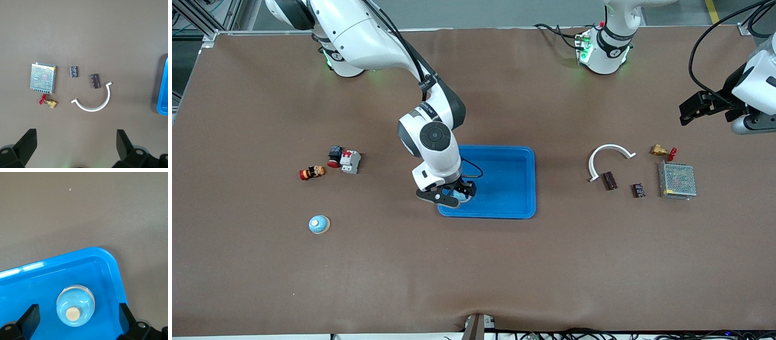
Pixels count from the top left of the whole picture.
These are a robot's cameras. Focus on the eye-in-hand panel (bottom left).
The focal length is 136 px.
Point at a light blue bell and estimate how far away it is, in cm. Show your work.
Pixel: (75, 304)
Opposite edges: (75, 284), (75, 326)
Size in the image = 326 − 284 = 42 px
Physical size ≈ 6.4 cm
Depth = focal length × physical size / size in the image = 136 × 6.4 / 42 = 20.7 cm
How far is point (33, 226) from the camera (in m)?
0.24
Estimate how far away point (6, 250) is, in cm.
24.2
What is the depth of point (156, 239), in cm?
22.6
